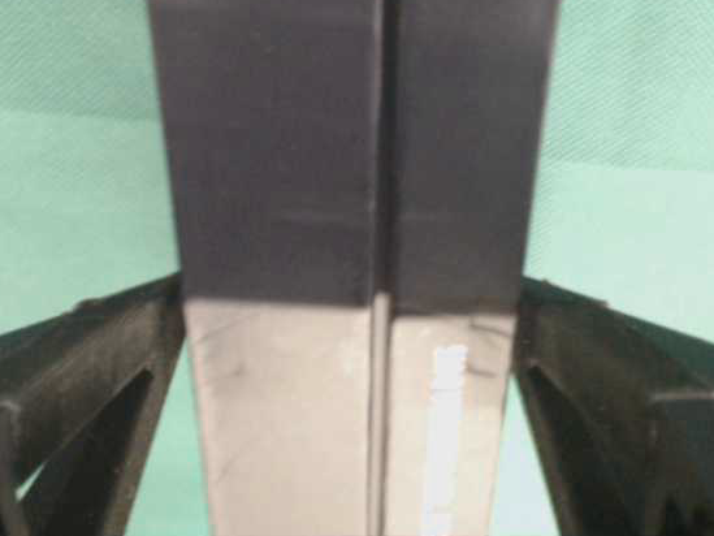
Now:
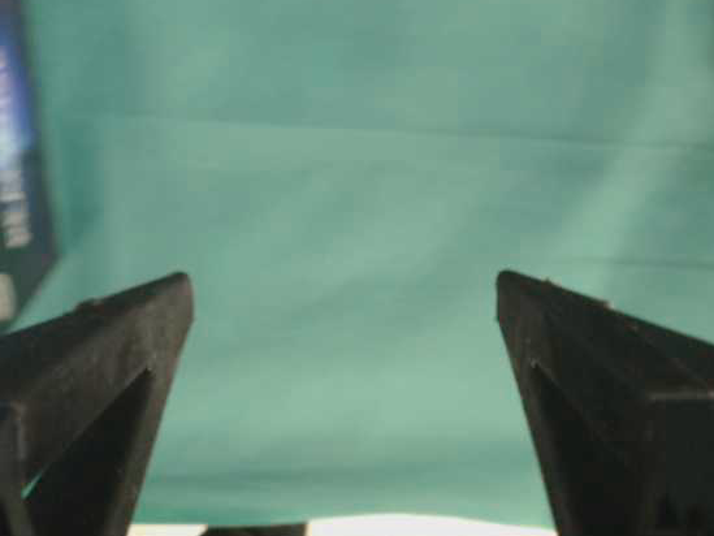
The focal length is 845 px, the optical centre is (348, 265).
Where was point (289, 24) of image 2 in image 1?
out of view
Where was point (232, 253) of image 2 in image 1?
out of view
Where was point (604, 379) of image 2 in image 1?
on the gripper
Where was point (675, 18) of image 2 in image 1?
out of view
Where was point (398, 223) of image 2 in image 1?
out of view
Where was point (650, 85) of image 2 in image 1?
out of view
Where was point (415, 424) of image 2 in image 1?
out of view
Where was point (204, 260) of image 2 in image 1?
hidden
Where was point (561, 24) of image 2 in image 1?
out of view
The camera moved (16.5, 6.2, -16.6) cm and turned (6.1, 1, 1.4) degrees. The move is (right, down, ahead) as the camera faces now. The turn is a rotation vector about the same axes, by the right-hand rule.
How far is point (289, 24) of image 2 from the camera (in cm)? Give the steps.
Match in image 1: out of view, so can't triangulate
Depth ≈ 36.5 cm
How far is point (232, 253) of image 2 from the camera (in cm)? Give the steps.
Match in image 1: out of view, so can't triangulate
Depth ≈ 41.3 cm
